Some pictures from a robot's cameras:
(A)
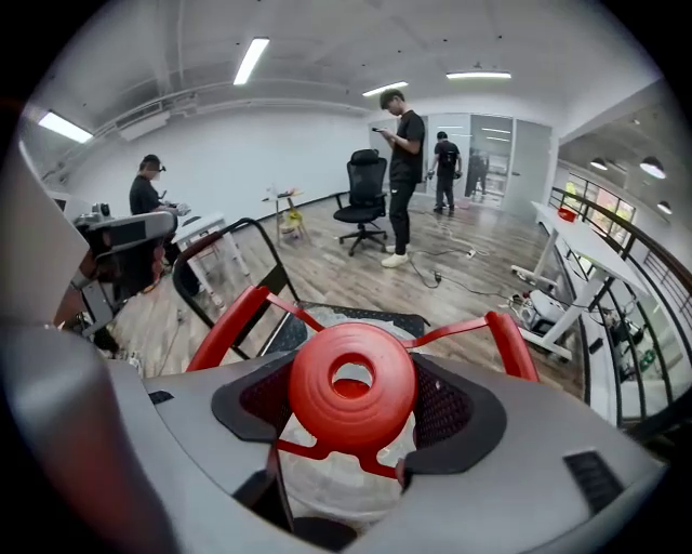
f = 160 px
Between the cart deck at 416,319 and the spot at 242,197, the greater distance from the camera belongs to the spot at 242,197.
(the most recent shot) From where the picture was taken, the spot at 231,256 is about 2.27 metres away.
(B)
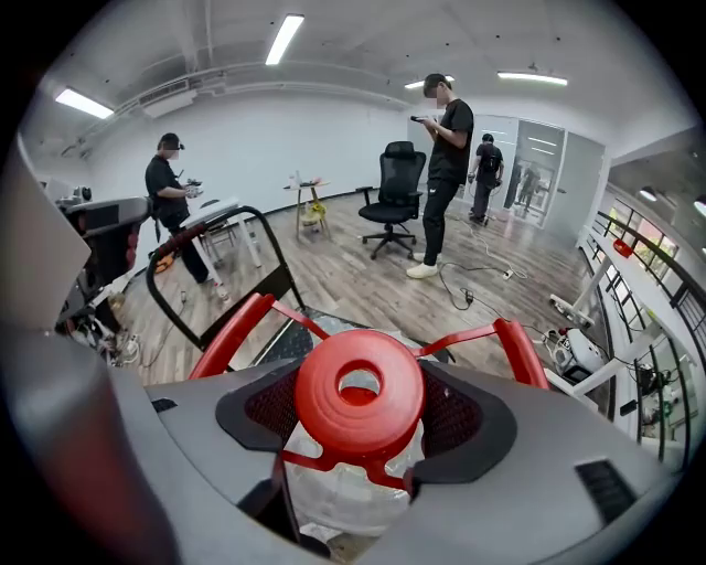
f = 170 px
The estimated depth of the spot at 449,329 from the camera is 1.00 metres.
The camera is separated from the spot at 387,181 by 1.67 metres.
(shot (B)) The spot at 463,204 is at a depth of 3.62 metres.
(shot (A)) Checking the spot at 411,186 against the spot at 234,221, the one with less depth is the spot at 411,186.
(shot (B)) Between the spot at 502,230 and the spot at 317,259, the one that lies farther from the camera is the spot at 502,230.
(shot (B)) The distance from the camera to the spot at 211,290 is 1.45 metres.
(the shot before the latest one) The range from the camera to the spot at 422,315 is 1.13 metres.
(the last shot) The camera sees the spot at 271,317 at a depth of 1.18 metres.
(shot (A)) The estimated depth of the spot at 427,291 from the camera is 1.31 metres.
